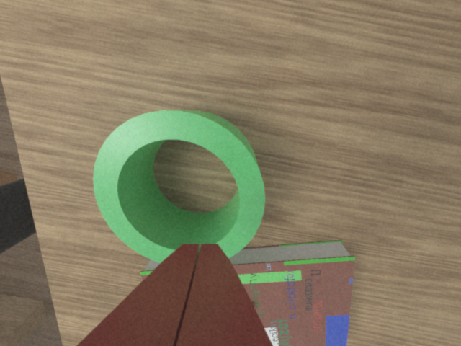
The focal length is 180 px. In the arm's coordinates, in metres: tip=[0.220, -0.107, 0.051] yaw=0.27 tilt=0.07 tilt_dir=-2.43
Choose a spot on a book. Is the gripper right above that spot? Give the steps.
Book: pixel (297, 290)
Where the gripper would land: (220, 183)
Error right in the picture ≈ 0.073 m
Error up in the picture ≈ -0.097 m
Picture right, in the arm's axes = (cos(yaw), sin(yaw)) = (cos(0.27), sin(0.27)) = (0.964, 0.267)
Picture up, in the arm's axes = (-sin(yaw), cos(yaw)) = (-0.267, 0.964)
Move = error right * picture right + error up * picture up = 0.073 * (0.964, 0.267) + (-0.097) * (-0.267, 0.964) = (0.096, -0.074) m
Target = tip + move = (0.220, -0.107) + (0.096, -0.074) = (0.316, -0.181) m
Length of the move = sqrt(0.096^2 + (-0.074)^2) = 0.121 m
Lined up (within 0.02 m)? 0.121 >= 0.02, so no
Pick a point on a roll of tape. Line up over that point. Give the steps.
Roll of tape: pixel (144, 200)
Where the gripper would land: (220, 183)
Error right in the picture ≈ -0.056 m
Error up in the picture ≈ -0.005 m
Picture right, in the arm's axes = (cos(yaw), sin(yaw)) = (cos(0.27), sin(0.27)) = (0.964, 0.267)
Picture up, in the arm's axes = (-sin(yaw), cos(yaw)) = (-0.267, 0.964)
Move = error right * picture right + error up * picture up = -0.056 * (0.964, 0.267) + (-0.005) * (-0.267, 0.964) = (-0.053, -0.020) m
Target = tip + move = (0.220, -0.107) + (-0.053, -0.020) = (0.167, -0.127) m
Length of the move = sqrt((-0.053)^2 + (-0.020)^2) = 0.057 m
Lined up already (within 0.02 m)? 0.057 >= 0.02, so no
